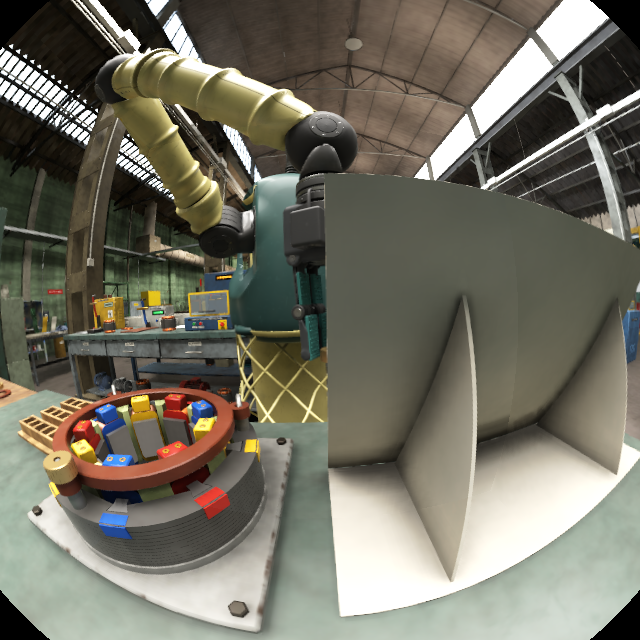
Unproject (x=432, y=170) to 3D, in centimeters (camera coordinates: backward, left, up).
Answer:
(-1065.7, -586.7, 779.6)

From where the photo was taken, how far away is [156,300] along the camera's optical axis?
30.785 ft

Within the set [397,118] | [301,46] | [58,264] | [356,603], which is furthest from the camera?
[397,118]

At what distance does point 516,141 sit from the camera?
5216 millimetres

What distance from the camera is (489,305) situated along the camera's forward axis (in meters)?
0.14

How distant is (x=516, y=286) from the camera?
13.5 centimetres

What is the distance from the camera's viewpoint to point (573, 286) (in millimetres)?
135

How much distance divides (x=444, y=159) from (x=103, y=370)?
13.78 m

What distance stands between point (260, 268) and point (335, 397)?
51.6 cm

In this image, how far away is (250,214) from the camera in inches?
26.38

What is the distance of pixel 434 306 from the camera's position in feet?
0.47

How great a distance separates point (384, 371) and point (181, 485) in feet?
0.58

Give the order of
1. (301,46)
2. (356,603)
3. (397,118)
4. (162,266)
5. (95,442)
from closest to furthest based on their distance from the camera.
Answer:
1. (356,603)
2. (95,442)
3. (301,46)
4. (397,118)
5. (162,266)

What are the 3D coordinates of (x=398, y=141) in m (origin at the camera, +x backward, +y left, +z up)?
(-10.318, -4.049, 9.207)

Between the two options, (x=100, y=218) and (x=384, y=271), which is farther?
(x=100, y=218)

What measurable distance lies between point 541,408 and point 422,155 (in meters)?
14.75

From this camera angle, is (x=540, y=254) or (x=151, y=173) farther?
(x=151, y=173)

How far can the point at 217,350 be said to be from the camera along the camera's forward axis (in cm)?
164.2

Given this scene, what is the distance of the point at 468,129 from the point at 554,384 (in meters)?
11.50

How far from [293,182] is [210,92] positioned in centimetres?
44.0

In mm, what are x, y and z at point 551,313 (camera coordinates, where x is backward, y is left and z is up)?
(-150, -196, 6)

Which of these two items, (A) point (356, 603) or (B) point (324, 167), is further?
(B) point (324, 167)

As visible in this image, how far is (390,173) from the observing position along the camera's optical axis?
45.559 ft
